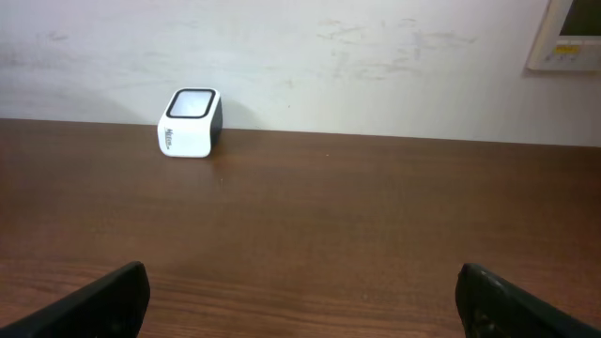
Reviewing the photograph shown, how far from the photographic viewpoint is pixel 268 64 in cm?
57.7

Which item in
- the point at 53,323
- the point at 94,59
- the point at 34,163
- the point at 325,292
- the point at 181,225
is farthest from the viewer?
the point at 94,59

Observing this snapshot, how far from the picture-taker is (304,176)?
1.575 ft

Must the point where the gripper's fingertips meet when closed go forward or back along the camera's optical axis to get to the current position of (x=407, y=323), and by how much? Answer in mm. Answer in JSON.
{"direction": "forward", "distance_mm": 172}

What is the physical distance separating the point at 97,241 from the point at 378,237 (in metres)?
0.329

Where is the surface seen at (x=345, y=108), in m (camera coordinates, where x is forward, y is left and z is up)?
(0.603, -0.093, 0.117)

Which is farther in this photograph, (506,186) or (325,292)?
(506,186)

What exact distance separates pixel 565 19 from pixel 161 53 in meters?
0.692

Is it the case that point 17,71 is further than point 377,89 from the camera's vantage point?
Yes

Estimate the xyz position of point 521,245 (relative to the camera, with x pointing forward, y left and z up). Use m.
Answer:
(0.352, -0.261, -0.091)

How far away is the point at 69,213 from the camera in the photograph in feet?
1.290

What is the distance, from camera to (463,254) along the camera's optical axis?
0.339 m

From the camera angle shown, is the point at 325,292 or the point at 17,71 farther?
the point at 17,71

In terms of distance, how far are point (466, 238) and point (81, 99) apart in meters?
0.766

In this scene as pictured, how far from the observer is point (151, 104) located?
2.105ft

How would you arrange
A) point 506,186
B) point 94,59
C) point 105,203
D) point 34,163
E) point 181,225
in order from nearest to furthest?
point 181,225
point 105,203
point 506,186
point 34,163
point 94,59

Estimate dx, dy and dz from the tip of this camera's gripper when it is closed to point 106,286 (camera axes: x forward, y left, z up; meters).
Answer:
(-0.019, 0.048, 0.005)

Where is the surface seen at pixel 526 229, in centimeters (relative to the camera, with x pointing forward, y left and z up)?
(37.7, -28.6, -7.7)

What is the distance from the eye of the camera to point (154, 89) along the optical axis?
0.625 m

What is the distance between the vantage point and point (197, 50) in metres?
0.578

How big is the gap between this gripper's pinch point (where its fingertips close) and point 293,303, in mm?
208

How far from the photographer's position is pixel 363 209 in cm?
40.8

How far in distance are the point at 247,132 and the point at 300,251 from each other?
1.157 feet

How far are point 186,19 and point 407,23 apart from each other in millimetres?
392

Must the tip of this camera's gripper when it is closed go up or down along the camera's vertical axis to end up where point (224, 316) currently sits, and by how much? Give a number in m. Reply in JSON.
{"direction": "down", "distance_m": 0.098}

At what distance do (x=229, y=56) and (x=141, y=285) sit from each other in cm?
55.1

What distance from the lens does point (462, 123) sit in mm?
592
